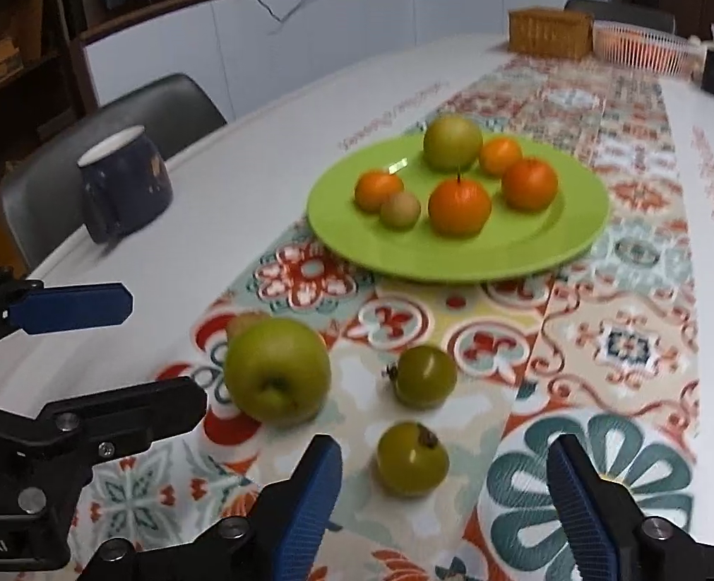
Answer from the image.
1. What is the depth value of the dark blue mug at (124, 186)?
360 millimeters.
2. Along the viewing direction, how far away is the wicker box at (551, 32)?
699 millimeters.
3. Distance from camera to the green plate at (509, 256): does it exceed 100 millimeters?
Yes.
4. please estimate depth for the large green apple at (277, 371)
174 millimeters.
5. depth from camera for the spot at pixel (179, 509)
172 millimeters.
